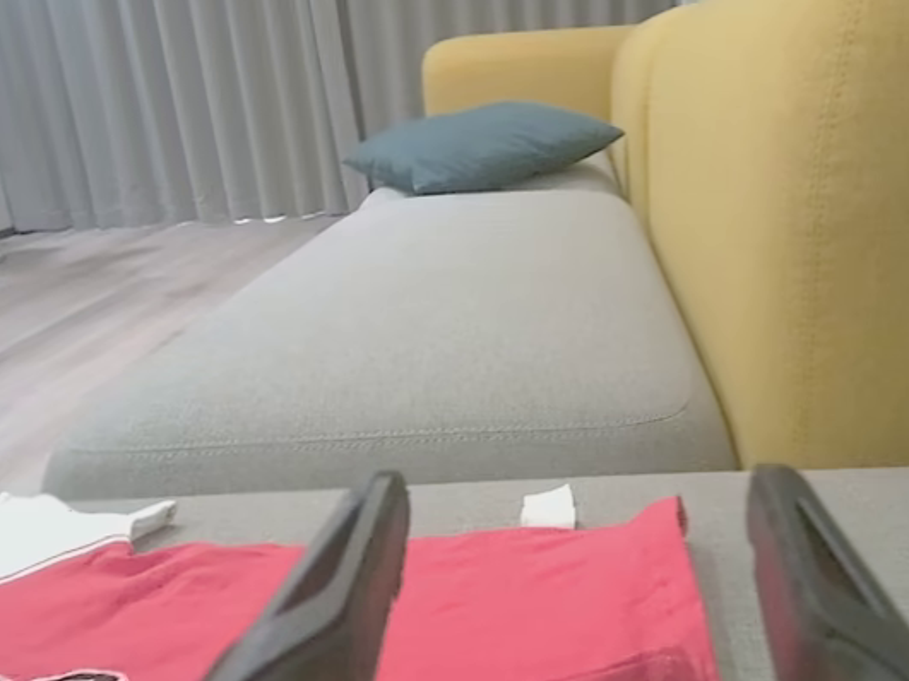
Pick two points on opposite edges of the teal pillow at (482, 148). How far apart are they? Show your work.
True size ~ 53.0 cm
Endpoints: (363, 174), (604, 122)
Size in pixels = sqrt((604 - 363)**2 + (174 - 122)**2) = 247 px
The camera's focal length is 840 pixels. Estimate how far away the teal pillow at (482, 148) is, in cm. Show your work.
Distance from the camera = focal length * true size / size in pixels = 840 * 53.0 / 247 = 180.2 cm
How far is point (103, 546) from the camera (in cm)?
38.8
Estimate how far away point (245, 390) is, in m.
0.694
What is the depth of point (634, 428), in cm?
65.0
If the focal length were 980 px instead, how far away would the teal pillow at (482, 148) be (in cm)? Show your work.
Distance from the camera = focal length * true size / size in pixels = 980 * 53.0 / 247 = 210.3 cm
